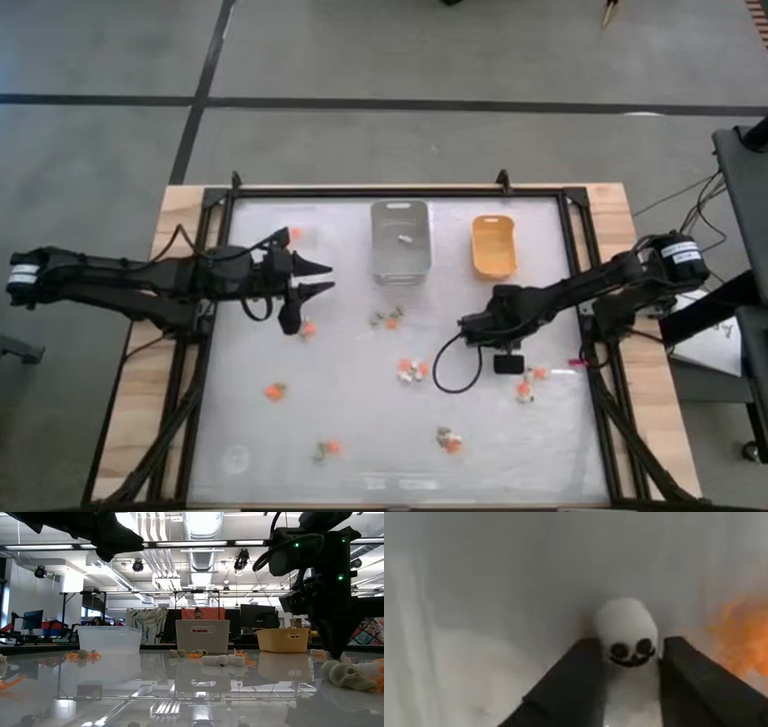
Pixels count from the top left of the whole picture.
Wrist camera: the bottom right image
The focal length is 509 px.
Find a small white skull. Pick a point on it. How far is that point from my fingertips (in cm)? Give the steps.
Where the fingertips would meet: pixel (643, 666), depth ≈ 10.9 cm
Small white skull: pixel (628, 632), depth ≈ 10.0 cm
Ahead = object depth - fingertip depth = 10.0 - 10.9 = -0.9 cm
Right of the fingertips ≈ -0.4 cm
Down from the fingertips ≈ -0.8 cm
Distance = sqrt(ahead^2 + right^2 + down^2) = sqrt((-0.9)^2 + (-0.4)^2 + (-0.8)^2) = 1.3 cm
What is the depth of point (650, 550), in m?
0.10
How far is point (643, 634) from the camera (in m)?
0.10
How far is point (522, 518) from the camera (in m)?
0.10
